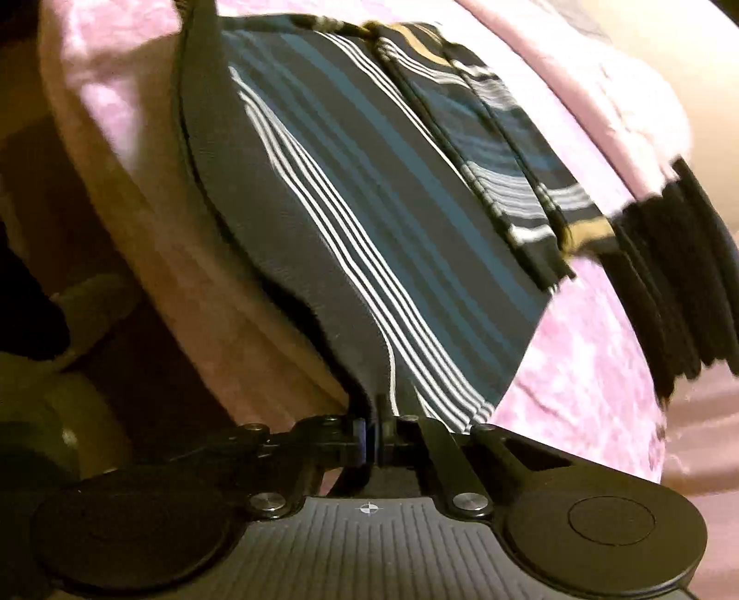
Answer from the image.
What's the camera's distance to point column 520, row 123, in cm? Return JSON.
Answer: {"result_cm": 34.3}
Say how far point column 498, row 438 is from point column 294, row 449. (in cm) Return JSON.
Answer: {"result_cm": 5.1}
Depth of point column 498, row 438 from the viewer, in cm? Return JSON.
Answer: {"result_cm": 8.0}
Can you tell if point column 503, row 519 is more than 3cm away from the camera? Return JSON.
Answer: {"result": true}
